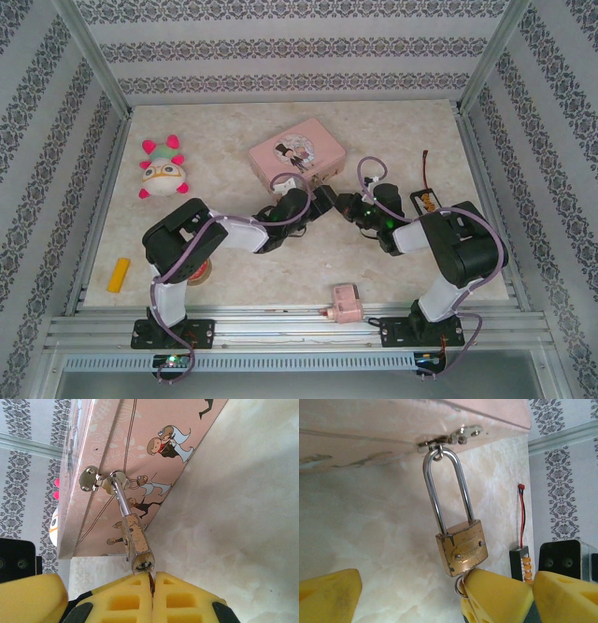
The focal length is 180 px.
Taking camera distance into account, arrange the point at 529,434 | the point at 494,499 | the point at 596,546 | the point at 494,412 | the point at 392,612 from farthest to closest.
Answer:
1. the point at 529,434
2. the point at 596,546
3. the point at 494,499
4. the point at 392,612
5. the point at 494,412

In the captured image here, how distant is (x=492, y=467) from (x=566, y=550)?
192 mm

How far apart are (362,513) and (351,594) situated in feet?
0.173

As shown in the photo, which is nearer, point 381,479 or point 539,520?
point 381,479

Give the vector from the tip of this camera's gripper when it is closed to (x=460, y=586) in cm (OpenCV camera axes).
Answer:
(0.9, 1.4, 2.6)

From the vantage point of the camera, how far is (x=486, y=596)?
106 millimetres

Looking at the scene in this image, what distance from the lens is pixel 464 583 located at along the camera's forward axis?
0.116 m

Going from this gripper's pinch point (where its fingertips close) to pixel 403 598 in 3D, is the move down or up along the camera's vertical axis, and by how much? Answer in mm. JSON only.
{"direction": "down", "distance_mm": 32}

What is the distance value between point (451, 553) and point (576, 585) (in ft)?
0.209

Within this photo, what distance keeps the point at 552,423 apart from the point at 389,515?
62.5 centimetres

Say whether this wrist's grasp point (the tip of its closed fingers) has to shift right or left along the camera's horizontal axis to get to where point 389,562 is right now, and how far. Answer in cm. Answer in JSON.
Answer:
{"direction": "left", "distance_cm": 4.2}

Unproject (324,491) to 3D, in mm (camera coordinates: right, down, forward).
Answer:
(-69, -12, 104)

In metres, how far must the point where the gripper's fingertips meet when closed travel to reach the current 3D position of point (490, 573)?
0.036

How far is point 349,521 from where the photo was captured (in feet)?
0.373

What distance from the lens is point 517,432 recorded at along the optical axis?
0.144m

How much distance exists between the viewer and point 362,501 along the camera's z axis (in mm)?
123

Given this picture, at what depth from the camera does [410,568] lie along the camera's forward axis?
0.489ft

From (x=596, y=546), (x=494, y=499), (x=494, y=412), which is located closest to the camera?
(x=494, y=412)

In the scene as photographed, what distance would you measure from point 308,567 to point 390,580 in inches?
2.08

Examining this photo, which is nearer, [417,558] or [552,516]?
[417,558]

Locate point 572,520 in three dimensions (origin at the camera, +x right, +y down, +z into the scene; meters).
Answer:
(0.370, 0.022, 0.531)

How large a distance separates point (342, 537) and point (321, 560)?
0.016 m

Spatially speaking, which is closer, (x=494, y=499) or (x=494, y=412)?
(x=494, y=412)

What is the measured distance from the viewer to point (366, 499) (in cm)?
12.5

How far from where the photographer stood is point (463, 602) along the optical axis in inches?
4.86

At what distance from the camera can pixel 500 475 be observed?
1.128 ft

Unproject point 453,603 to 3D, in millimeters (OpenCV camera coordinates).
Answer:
(8, 93, 188)
